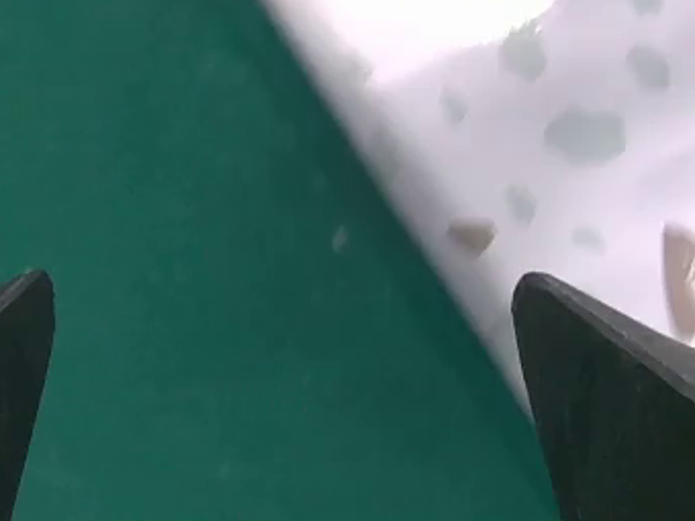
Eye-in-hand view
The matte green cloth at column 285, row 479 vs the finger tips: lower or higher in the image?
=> In the image, the matte green cloth at column 285, row 479 appears lower than the finger tips.
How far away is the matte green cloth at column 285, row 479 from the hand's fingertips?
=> It measures 10.5 cm.
